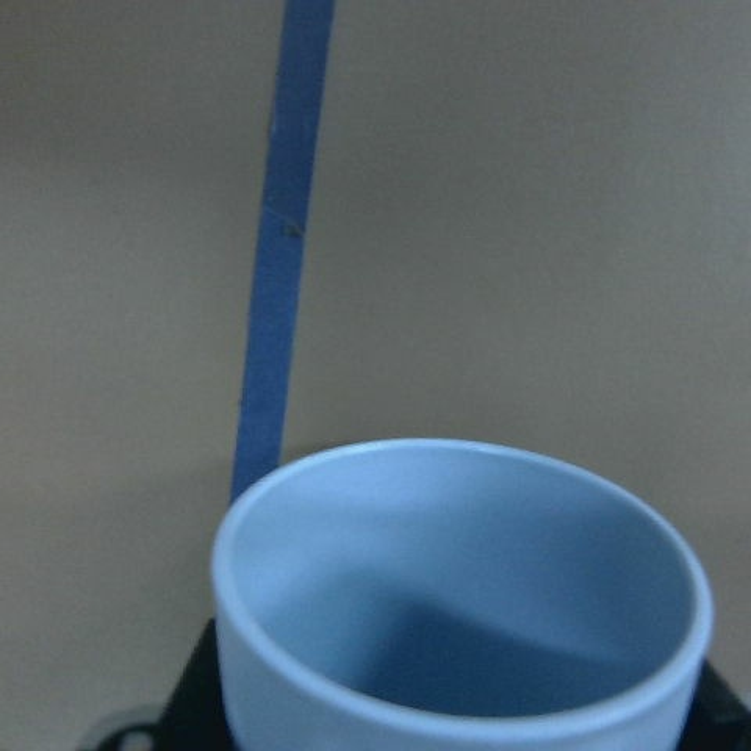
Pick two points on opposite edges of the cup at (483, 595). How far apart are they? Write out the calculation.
True size ~ 10.2 cm
Edge pixels: (215, 595), (711, 595)
Size in the image = 711 - 215 = 496 px
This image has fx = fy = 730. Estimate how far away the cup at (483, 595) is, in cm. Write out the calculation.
Distance = focal length * true size / size in the image = 730 * 10.2 / 496 = 15.0 cm
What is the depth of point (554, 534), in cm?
15.7
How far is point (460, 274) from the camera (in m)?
0.163
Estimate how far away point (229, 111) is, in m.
0.155
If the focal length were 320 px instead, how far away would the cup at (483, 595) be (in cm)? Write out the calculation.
Distance = focal length * true size / size in the image = 320 * 10.2 / 496 = 6.6 cm
